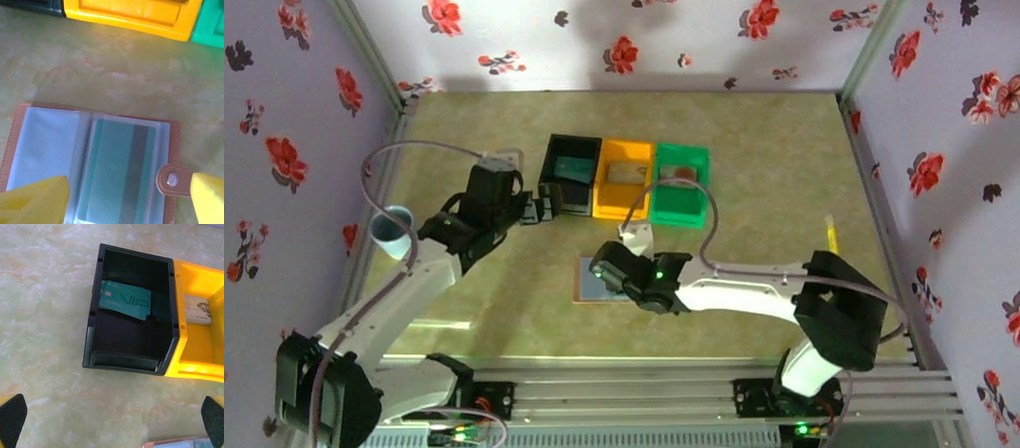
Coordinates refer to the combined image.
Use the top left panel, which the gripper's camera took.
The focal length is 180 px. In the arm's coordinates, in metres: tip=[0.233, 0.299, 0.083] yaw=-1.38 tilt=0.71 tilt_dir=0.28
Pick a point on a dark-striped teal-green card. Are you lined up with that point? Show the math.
Dark-striped teal-green card: at (116, 172)
Going straight down, the gripper lands at: (135, 175)
Gap right in the image ≈ -0.017 m
Gap up in the image ≈ 0.002 m
Image right, in the arm's axes = (cos(yaw), sin(yaw)) = (cos(-1.38), sin(-1.38)) = (0.190, -0.982)
Image up, in the arm's axes = (-sin(yaw), cos(yaw)) = (0.982, 0.190)
Move = gap right · image right + gap up · image up = -0.017 · (0.190, -0.982) + 0.002 · (0.982, 0.190) = (-0.001, 0.017) m
Goal = tip + move = (0.233, 0.299) + (-0.001, 0.017) = (0.232, 0.316) m
Distance to move = √((-0.001)² + 0.017²) = 0.017 m
Lined up (within 0.02 m)? 0.017 < 0.02, so yes
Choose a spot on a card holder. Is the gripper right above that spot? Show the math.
Card holder: at (46, 140)
Going straight down, the gripper lands at: (135, 175)
Gap right in the image ≈ -0.079 m
Gap up in the image ≈ 0.032 m
Image right, in the arm's axes = (cos(yaw), sin(yaw)) = (cos(-1.38), sin(-1.38)) = (0.190, -0.982)
Image up, in the arm's axes = (-sin(yaw), cos(yaw)) = (0.982, 0.190)
Move = gap right · image right + gap up · image up = -0.079 · (0.190, -0.982) + 0.032 · (0.982, 0.190) = (0.016, 0.084) m
Goal = tip + move = (0.233, 0.299) + (0.016, 0.084) = (0.249, 0.383) m
Distance to move = √(0.016² + 0.084²) = 0.086 m
Lined up (within 0.02 m)? 0.086 ≥ 0.02, so no
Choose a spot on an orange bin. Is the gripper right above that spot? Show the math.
Orange bin: at (130, 14)
Going straight down, the gripper lands at: (135, 175)
Gap right in the image ≈ 0.000 m
Gap up in the image ≈ 0.138 m
Image right, in the arm's axes = (cos(yaw), sin(yaw)) = (cos(-1.38), sin(-1.38)) = (0.190, -0.982)
Image up, in the arm's axes = (-sin(yaw), cos(yaw)) = (0.982, 0.190)
Move = gap right · image right + gap up · image up = 0.000 · (0.190, -0.982) + 0.138 · (0.982, 0.190) = (0.136, 0.026) m
Goal = tip + move = (0.233, 0.299) + (0.136, 0.026) = (0.369, 0.325) m
Distance to move = √(0.136² + 0.026²) = 0.138 m
Lined up (within 0.02 m)? 0.138 ≥ 0.02, so no
